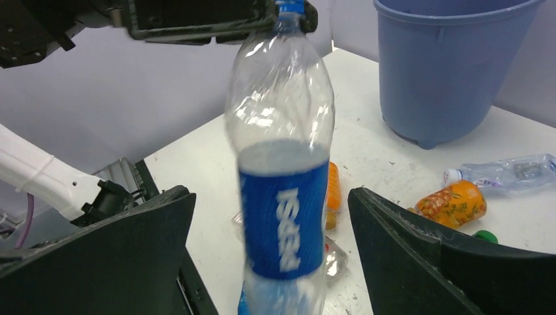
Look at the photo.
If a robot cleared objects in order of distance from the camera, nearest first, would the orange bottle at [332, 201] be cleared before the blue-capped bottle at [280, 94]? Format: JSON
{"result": "no"}
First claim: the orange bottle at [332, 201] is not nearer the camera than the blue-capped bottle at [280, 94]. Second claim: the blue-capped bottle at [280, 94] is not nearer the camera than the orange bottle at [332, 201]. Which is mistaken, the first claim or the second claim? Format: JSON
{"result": "the second claim"}
